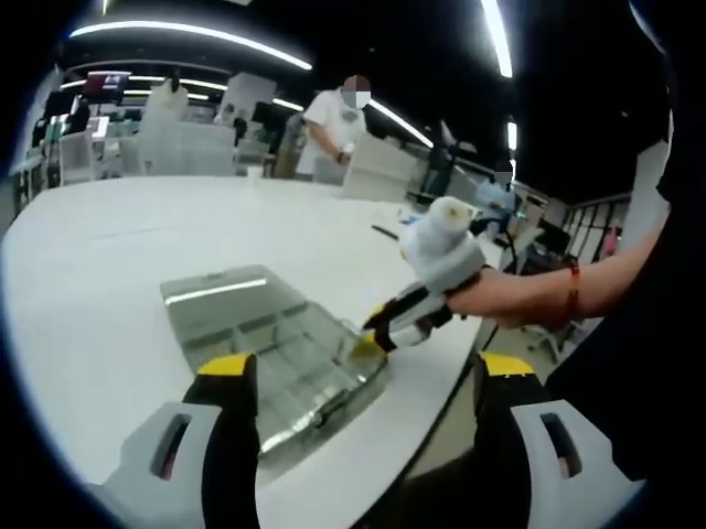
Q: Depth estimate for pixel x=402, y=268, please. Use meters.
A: 0.57 m.
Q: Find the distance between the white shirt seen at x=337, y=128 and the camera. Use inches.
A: 58 in.
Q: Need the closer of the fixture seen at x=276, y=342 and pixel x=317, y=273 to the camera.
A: The fixture seen at x=276, y=342.
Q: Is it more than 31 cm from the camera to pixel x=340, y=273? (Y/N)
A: Y.
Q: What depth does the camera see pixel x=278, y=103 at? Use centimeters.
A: 372 cm.
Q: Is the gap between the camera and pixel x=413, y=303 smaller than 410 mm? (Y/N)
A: Y.
